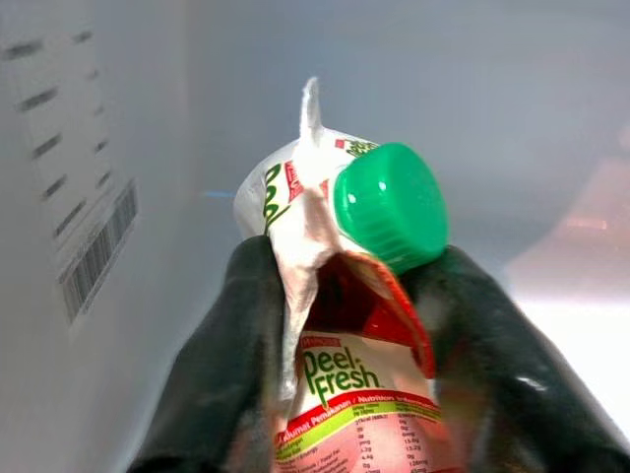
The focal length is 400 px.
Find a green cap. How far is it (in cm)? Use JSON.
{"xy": [391, 203], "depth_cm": 7.1}
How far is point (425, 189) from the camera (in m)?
0.081
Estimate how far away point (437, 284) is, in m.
0.077
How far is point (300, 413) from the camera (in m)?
0.083
